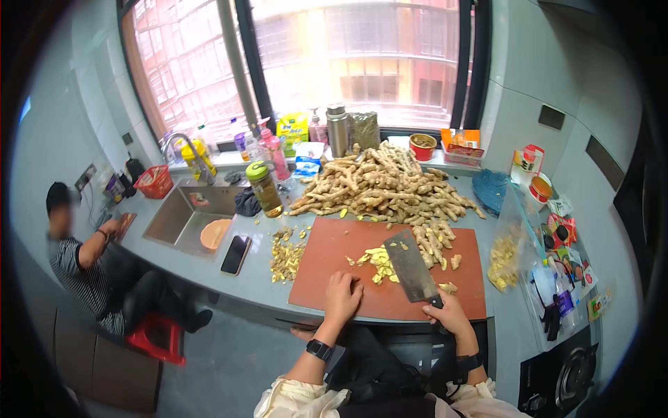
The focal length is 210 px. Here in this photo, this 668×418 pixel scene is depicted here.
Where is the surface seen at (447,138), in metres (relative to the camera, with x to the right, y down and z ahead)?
(0.487, -0.287, 0.805)

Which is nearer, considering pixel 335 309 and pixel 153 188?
pixel 335 309

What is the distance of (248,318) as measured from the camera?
1236 mm

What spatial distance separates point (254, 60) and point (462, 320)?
1.121 metres

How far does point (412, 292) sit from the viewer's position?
1.536 ft

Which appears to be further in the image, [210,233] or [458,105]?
[210,233]

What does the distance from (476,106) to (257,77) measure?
0.959 meters

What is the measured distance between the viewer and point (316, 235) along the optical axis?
657mm

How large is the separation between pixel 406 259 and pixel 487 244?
1.047 feet

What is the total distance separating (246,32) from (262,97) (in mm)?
320

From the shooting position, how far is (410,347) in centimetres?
89.1

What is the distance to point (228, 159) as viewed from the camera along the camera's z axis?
1.020 meters

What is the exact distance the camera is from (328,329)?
1.358 feet

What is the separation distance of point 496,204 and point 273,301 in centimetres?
84.3

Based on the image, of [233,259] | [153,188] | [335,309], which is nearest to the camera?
[335,309]

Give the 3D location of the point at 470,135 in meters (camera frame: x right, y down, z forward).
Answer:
(0.600, -0.306, 0.775)

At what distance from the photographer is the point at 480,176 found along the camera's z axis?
729mm

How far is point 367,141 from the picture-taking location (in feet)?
2.811

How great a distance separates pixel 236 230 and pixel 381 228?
50.4 cm

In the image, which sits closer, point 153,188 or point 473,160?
point 473,160

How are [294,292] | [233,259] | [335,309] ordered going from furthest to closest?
[233,259] → [294,292] → [335,309]

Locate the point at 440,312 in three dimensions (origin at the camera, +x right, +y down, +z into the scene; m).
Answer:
(0.240, 0.246, 0.396)

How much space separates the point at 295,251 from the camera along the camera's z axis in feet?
2.068
